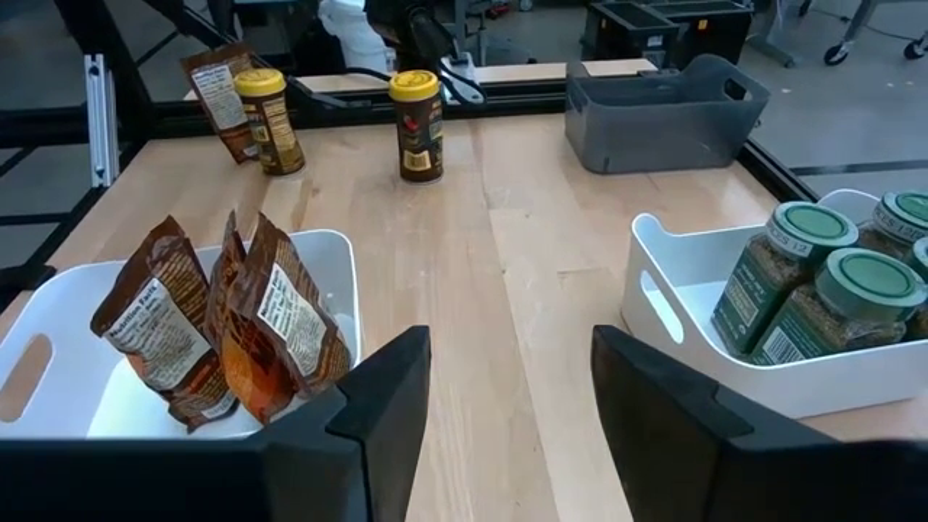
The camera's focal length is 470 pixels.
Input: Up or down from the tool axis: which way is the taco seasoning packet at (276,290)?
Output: Down
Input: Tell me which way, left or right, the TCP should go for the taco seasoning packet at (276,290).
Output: Left
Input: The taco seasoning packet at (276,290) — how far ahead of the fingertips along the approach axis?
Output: Approx. 5.3 inches
